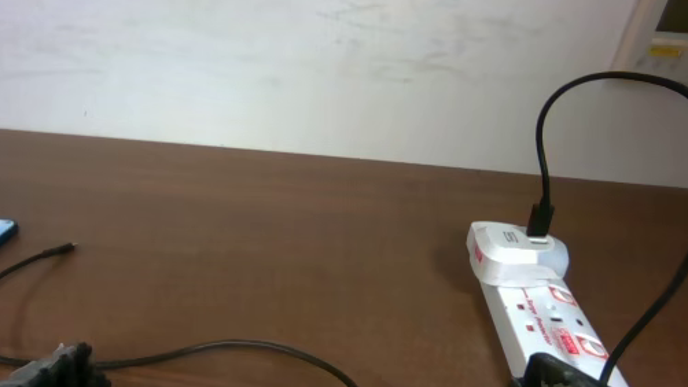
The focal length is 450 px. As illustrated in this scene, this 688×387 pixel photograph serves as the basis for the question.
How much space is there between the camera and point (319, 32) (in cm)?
56.0

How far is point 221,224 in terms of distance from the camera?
45.1 centimetres

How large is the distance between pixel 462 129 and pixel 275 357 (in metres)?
0.42

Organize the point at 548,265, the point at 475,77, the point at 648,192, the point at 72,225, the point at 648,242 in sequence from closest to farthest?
the point at 548,265, the point at 72,225, the point at 648,242, the point at 475,77, the point at 648,192

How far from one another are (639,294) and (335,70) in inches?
16.07

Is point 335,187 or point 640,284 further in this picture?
point 335,187

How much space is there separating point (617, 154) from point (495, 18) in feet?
0.85

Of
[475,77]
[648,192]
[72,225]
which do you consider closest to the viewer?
[72,225]

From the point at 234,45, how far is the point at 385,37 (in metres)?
0.19

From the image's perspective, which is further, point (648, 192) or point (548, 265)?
point (648, 192)

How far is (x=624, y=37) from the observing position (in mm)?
559

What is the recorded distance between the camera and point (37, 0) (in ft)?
1.77

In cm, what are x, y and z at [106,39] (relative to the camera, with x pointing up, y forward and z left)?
(20.1, 56.1, 30.9)

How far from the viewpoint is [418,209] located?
1.709 feet

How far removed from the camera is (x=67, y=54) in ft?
1.87

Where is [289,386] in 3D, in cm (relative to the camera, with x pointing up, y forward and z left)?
(-12.7, 28.6, 3.6)

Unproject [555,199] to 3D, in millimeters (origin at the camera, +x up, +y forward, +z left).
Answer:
(-8, 580, -265)

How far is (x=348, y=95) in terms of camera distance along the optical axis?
596mm

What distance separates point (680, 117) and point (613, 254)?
0.856 ft

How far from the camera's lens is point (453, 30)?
0.56 metres

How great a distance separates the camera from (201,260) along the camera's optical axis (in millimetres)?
393

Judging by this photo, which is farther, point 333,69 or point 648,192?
point 648,192

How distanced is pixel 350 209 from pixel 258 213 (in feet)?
0.34
